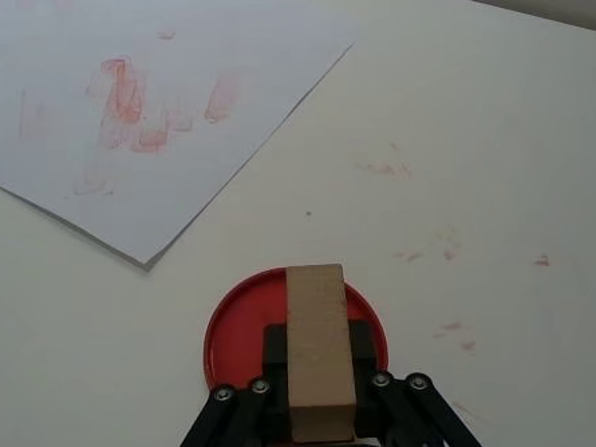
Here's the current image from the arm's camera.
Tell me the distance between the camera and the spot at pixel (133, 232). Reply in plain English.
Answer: 9.1 inches.
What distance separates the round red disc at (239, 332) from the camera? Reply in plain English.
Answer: It's about 8.1 inches away.
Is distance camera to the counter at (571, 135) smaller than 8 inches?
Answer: no
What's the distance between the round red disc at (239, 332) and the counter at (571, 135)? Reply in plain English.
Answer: ~8.6 inches
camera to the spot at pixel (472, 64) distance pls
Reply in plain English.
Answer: It's 12.4 inches away.
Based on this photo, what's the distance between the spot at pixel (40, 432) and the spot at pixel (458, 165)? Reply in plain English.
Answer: approx 8.7 inches
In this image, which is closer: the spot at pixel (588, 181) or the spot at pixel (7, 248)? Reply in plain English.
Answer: The spot at pixel (7, 248) is the nearer one.
